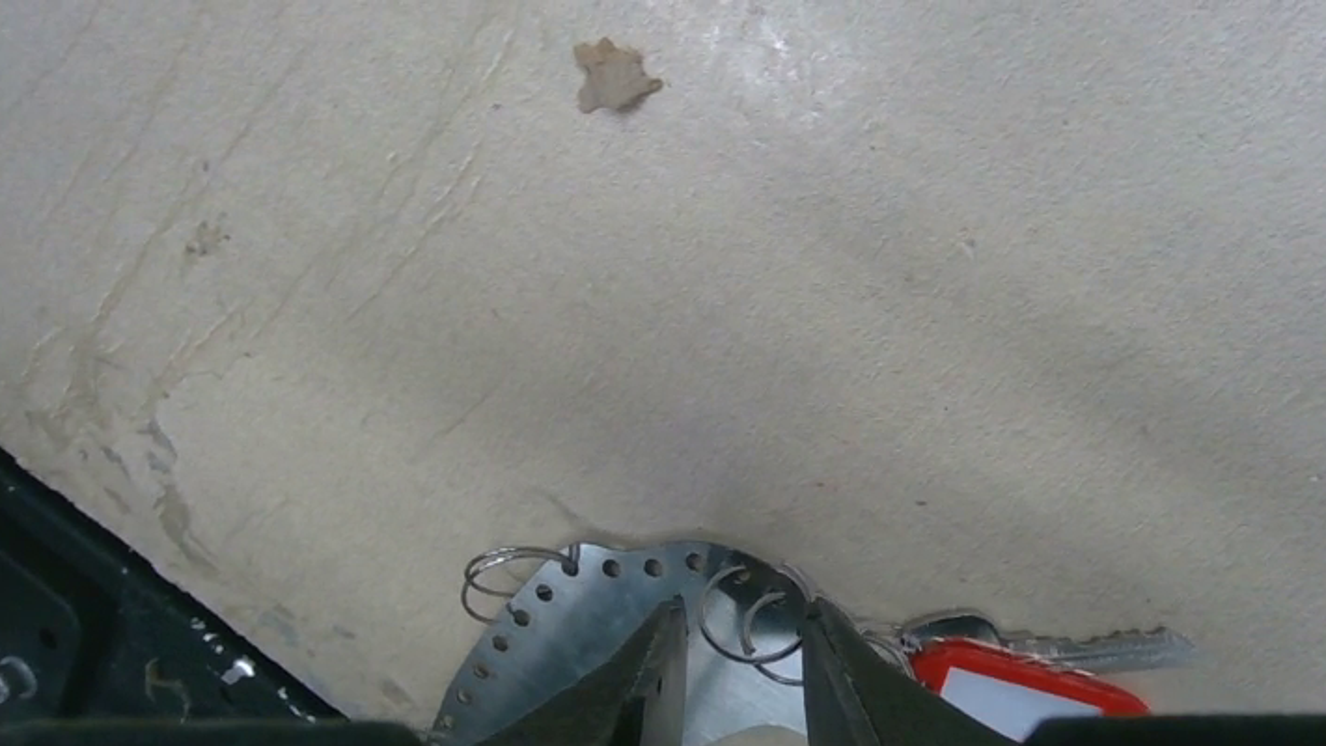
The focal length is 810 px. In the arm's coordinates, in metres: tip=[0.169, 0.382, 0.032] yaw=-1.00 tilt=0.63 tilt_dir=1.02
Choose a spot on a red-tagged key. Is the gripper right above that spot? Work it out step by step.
Red-tagged key: pixel (1011, 690)
Spot straight below the gripper: (776, 609)
Offset right in the picture: about 0.047 m
Offset up in the picture: about -0.011 m
Picture right, in the arm's axes = (cos(yaw), sin(yaw)) = (cos(-1.00), sin(-1.00)) = (0.540, -0.841)
Picture up, in the arm's axes = (-sin(yaw), cos(yaw)) = (0.841, 0.540)
Move = offset right * picture right + offset up * picture up = 0.047 * (0.540, -0.841) + (-0.011) * (0.841, 0.540) = (0.016, -0.045) m
Goal = tip + move = (0.169, 0.382) + (0.016, -0.045) = (0.185, 0.337) m
Distance to move = sqrt(0.016^2 + (-0.045)^2) = 0.048 m
Lined up (within 0.02 m)? 0.048 >= 0.02, so no
